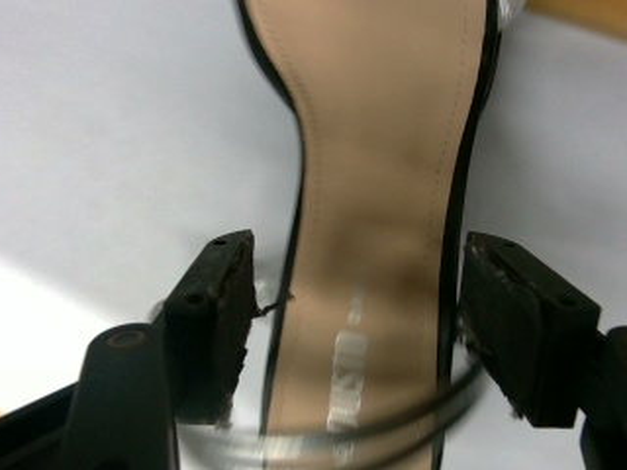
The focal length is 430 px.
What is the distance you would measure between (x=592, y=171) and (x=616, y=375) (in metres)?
0.108

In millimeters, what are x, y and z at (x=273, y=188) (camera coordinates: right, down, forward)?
(-16, -18, 171)

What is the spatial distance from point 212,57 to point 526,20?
0.117 m

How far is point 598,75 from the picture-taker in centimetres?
14.2

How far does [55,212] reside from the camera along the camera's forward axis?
0.196 meters

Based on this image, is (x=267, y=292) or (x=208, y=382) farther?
(x=267, y=292)

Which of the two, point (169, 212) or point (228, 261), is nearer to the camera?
point (228, 261)

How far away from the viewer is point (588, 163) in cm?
14.5

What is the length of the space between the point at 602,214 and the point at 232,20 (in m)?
0.155

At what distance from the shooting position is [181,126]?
177 mm

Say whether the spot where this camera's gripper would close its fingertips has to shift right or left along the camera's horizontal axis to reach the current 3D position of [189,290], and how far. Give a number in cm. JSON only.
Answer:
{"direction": "left", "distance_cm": 3.3}

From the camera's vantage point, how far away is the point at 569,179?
14.7cm

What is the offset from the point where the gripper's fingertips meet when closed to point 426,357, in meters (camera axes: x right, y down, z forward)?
(0.018, 0.025, -0.003)

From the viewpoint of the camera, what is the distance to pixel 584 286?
0.150m

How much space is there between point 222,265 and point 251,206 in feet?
0.296

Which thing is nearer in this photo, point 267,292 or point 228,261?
point 228,261

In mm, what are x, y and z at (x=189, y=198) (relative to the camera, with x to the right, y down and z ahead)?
(-52, -15, 180)

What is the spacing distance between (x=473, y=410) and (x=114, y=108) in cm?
19.2

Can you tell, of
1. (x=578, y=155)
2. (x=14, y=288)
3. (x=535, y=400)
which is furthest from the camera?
(x=14, y=288)

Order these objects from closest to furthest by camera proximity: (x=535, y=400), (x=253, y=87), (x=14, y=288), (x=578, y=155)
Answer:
(x=535, y=400), (x=578, y=155), (x=253, y=87), (x=14, y=288)

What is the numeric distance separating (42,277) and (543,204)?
0.218 m

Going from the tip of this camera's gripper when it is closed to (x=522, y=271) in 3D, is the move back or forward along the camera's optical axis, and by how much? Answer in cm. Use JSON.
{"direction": "back", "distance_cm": 3.1}

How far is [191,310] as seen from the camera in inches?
2.80

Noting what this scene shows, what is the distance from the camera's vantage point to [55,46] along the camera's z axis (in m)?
0.187

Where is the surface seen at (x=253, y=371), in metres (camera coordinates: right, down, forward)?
(-0.025, 0.058, 0.181)

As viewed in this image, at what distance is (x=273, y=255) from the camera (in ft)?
0.571

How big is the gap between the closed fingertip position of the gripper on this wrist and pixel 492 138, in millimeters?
78
